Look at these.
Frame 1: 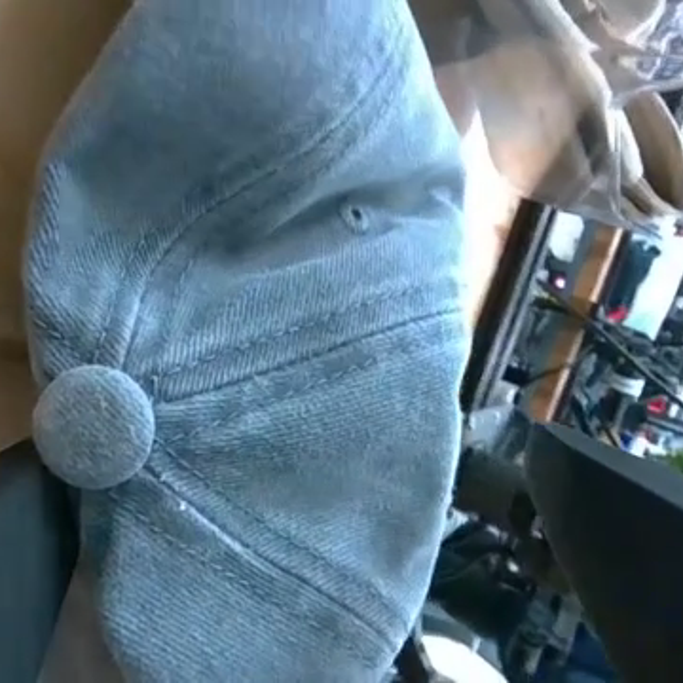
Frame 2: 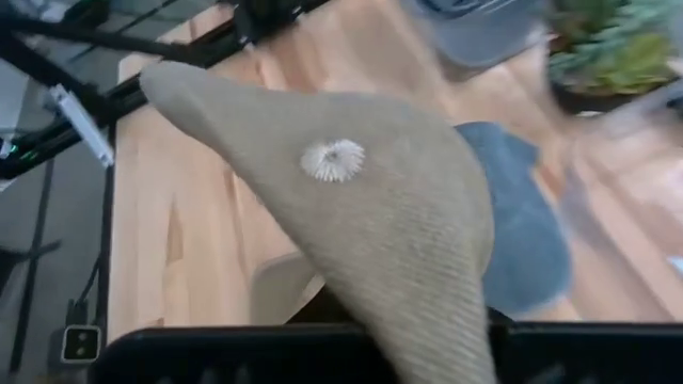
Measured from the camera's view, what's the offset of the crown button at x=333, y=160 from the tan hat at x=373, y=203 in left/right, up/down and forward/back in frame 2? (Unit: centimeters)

left: 0.8 cm, then up: 0.9 cm, then forward: 0.4 cm

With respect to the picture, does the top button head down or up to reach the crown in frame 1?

up

